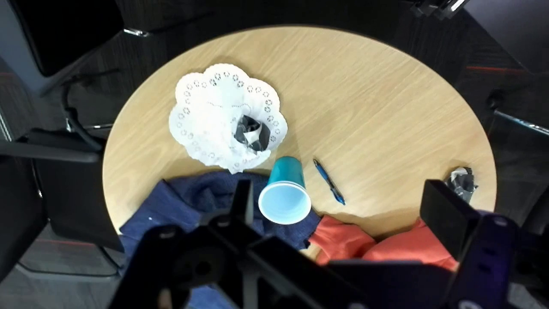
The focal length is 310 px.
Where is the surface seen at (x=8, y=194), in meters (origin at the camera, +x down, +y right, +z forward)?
(0.126, -0.854, 1.004)

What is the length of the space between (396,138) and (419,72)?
0.134m

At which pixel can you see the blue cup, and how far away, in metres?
(286, 171), 0.609 metres

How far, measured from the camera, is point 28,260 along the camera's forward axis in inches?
83.67

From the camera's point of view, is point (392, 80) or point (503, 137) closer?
point (392, 80)

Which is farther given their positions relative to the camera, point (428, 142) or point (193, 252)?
point (428, 142)

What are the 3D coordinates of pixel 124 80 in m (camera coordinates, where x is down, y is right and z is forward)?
(-0.317, -0.647, 1.340)

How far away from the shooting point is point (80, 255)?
2.061 metres

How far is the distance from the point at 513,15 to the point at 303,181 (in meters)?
0.407

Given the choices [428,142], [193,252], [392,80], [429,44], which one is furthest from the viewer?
[429,44]

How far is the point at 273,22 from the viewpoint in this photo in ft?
3.918

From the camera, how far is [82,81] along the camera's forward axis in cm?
135.2

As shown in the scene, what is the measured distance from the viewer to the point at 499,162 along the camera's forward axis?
1434 mm

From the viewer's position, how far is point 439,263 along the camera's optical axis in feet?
2.413

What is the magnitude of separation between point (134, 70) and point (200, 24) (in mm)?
351

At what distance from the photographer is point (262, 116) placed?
0.616 m

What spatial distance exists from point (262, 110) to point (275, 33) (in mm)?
143

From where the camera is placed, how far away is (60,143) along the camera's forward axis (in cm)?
92.7
